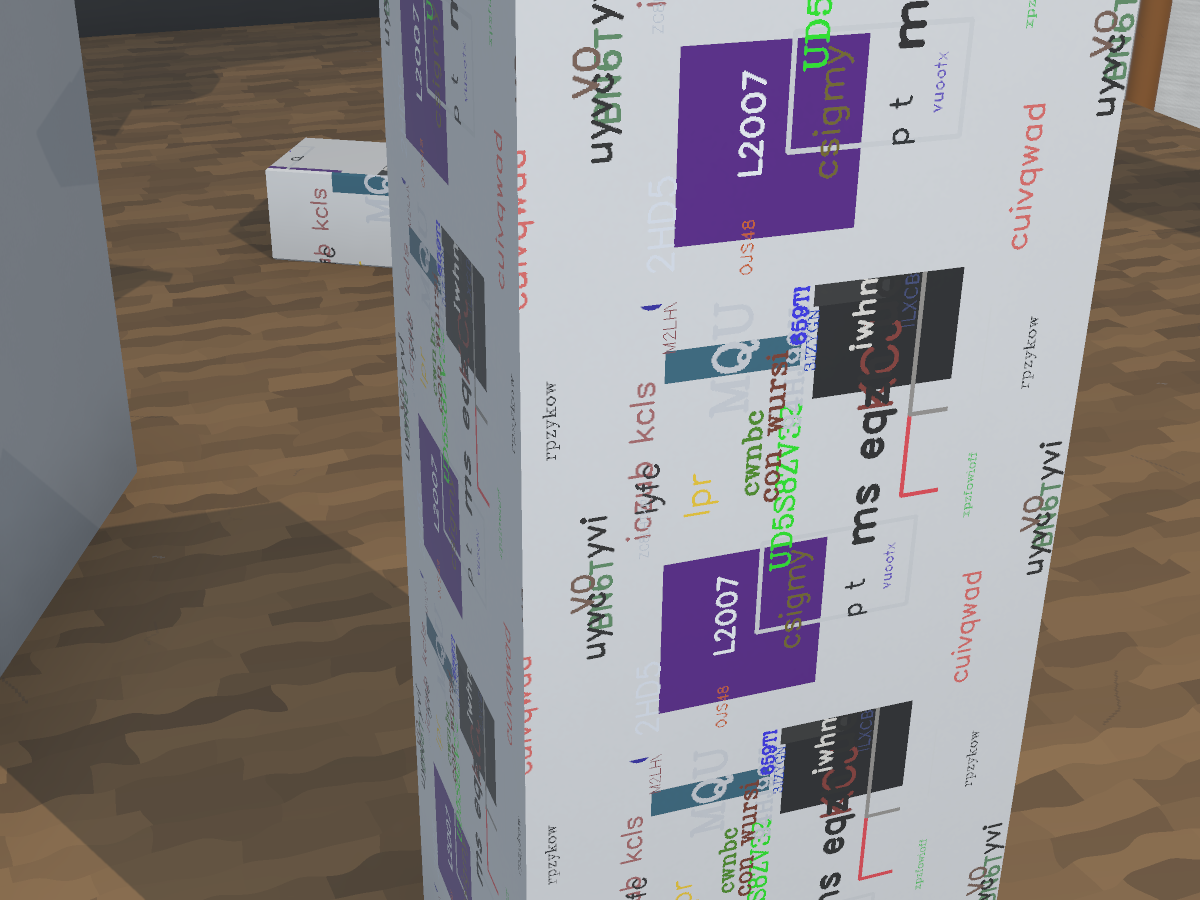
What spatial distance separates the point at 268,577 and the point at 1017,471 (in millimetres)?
252

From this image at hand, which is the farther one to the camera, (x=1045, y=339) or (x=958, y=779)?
(x=958, y=779)

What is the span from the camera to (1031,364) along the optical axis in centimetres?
20.0

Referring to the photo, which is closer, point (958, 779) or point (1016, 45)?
point (1016, 45)

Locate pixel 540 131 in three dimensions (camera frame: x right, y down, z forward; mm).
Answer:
(-6, -33, 165)

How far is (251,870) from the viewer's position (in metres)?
0.32

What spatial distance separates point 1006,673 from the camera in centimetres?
22.2

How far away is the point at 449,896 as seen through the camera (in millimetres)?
263

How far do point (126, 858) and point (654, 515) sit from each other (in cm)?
17.9

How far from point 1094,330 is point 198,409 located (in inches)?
12.15

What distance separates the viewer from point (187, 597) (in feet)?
1.33

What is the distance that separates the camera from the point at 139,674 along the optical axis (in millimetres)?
375

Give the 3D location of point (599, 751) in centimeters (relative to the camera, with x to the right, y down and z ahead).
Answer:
(0.0, 3.8, 20.3)

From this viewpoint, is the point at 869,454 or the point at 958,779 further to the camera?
the point at 958,779

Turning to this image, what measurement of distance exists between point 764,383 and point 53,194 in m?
0.27

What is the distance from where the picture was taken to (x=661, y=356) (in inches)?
7.14

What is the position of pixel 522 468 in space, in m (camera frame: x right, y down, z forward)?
(-0.009, 0.002, 0.182)

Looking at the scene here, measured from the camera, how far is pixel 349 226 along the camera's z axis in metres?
0.61

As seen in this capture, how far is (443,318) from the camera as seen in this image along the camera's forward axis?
208 millimetres

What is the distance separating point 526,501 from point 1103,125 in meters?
0.08

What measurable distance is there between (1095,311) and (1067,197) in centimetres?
41.4
